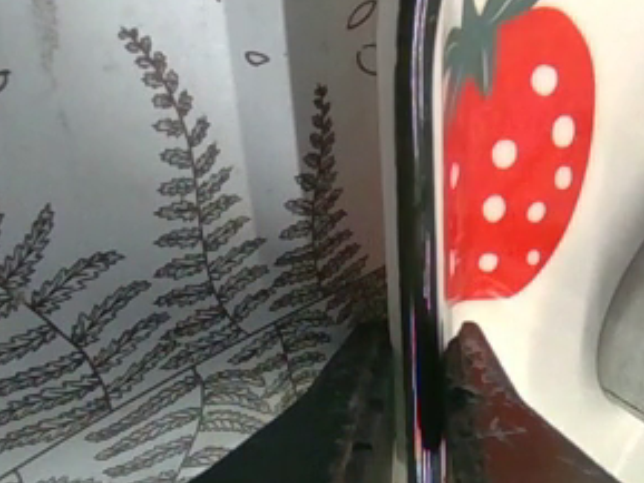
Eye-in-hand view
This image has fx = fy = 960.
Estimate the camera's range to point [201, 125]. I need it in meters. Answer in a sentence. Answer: Point [201, 125] sits 0.115 m from the camera.
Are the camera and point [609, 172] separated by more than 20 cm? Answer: No.
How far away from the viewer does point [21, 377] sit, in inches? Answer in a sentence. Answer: Point [21, 377] appears at a camera distance of 4.5 in.
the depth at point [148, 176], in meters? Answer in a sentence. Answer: From where the picture was taken, point [148, 176] is about 0.113 m away.
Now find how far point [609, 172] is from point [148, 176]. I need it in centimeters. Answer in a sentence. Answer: A straight line from point [148, 176] to point [609, 172] would be 8.8 cm long.
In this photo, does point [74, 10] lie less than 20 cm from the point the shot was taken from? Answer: Yes.
